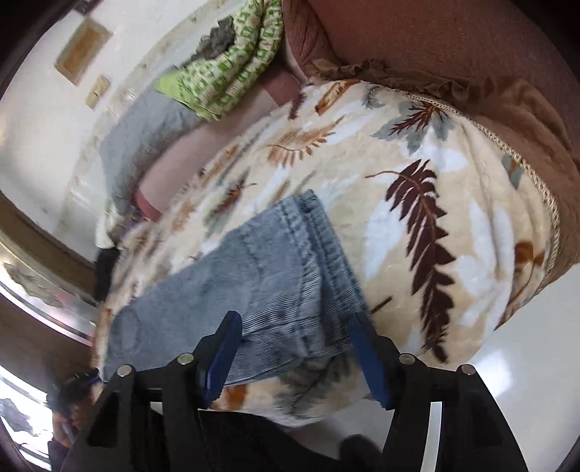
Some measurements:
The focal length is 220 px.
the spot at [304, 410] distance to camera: 9 inches
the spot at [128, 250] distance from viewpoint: 32 inches
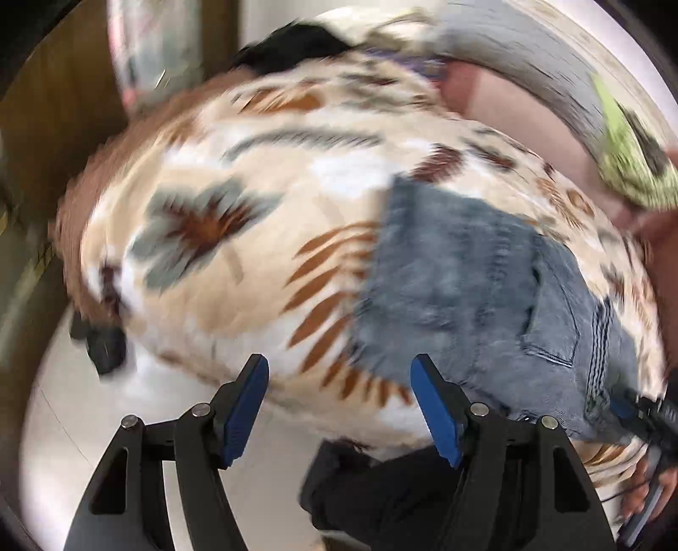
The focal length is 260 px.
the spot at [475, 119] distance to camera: 21 inches
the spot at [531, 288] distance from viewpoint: 7 inches
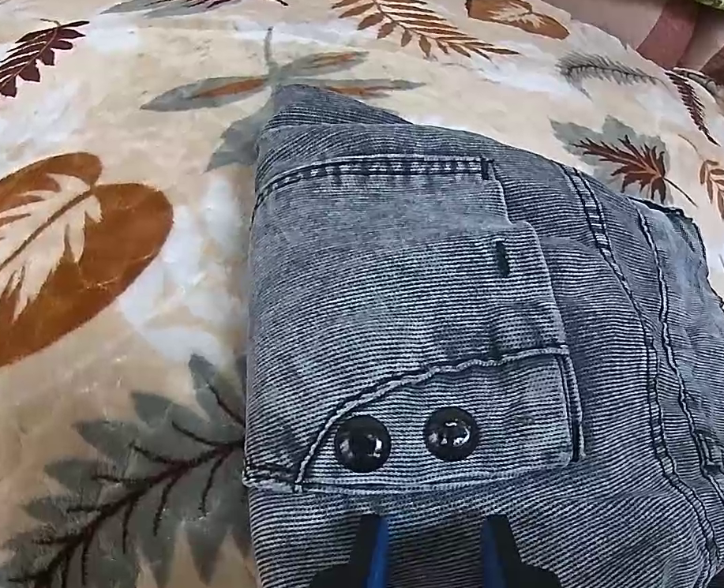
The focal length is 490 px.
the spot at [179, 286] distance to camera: 7 inches
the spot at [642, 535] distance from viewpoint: 4 inches
